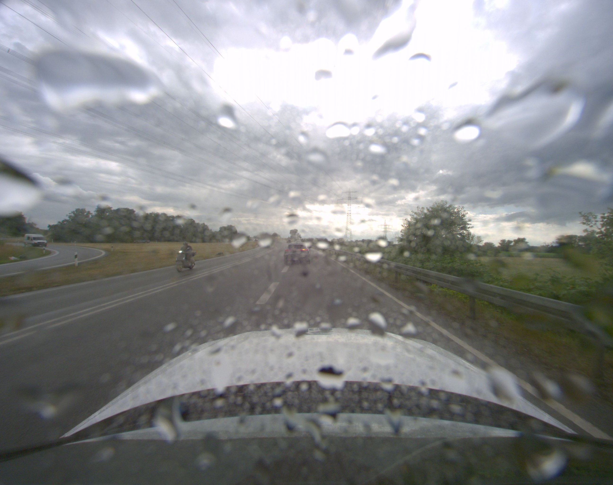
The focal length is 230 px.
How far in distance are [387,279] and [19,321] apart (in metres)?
10.1

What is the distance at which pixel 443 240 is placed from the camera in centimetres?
1421

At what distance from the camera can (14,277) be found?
38.7 feet

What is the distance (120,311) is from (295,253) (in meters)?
9.46

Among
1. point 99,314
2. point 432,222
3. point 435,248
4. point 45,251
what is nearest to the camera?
point 99,314

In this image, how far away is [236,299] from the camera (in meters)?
6.30

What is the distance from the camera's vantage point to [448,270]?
10.0m

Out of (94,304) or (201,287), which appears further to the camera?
(201,287)

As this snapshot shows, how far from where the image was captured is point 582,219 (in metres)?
6.97

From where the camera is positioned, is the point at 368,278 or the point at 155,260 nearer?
the point at 368,278

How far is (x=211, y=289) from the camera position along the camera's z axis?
25.8 ft

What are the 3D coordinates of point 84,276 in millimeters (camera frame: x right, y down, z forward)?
(-12597, 1911, 12788)

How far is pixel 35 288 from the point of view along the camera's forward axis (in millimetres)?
9184

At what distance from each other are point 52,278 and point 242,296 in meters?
12.6

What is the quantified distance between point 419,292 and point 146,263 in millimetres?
21416

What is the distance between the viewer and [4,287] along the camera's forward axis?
368 inches

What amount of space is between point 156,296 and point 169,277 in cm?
458

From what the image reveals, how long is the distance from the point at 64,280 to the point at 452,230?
70.5 feet

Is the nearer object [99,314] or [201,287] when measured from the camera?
[99,314]

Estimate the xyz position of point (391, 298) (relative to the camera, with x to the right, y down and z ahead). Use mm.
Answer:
(2133, 1493, 6090)

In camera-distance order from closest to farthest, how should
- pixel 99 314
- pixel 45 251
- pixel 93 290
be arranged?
pixel 99 314 < pixel 93 290 < pixel 45 251

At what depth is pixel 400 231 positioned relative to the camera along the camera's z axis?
52.4 feet

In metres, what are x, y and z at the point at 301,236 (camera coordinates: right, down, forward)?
(-0.58, -0.28, 14.27)
